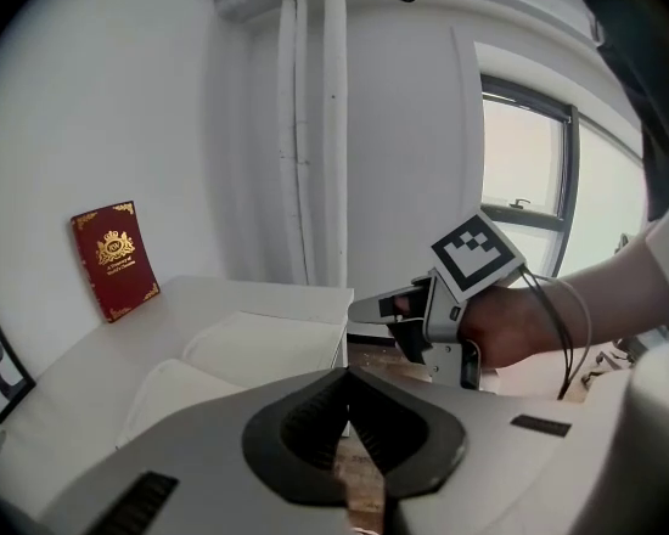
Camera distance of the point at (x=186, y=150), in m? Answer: I'd say 0.477 metres.
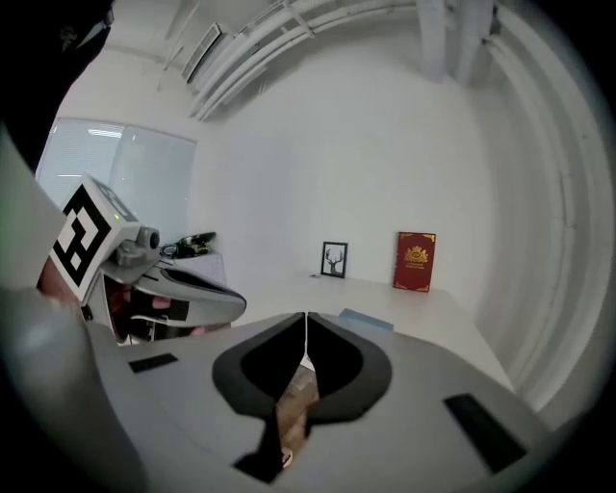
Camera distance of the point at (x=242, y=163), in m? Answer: I'd say 1.235 metres.
